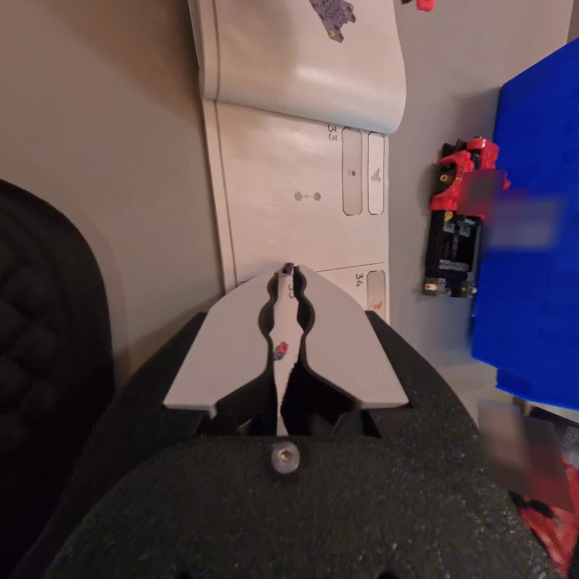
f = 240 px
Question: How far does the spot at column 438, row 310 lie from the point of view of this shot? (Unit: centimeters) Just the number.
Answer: 22.9

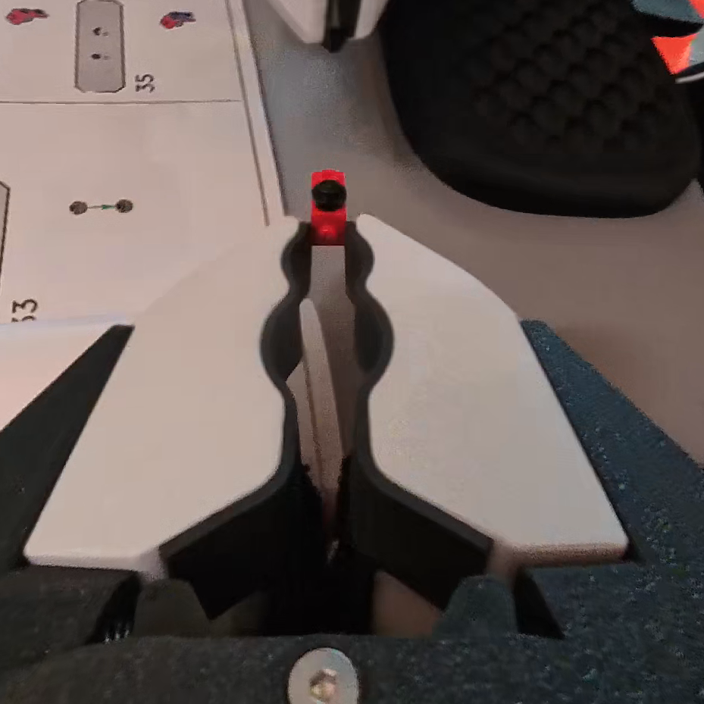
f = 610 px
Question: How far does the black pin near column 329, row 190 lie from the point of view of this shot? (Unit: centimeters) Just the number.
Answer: 13.0

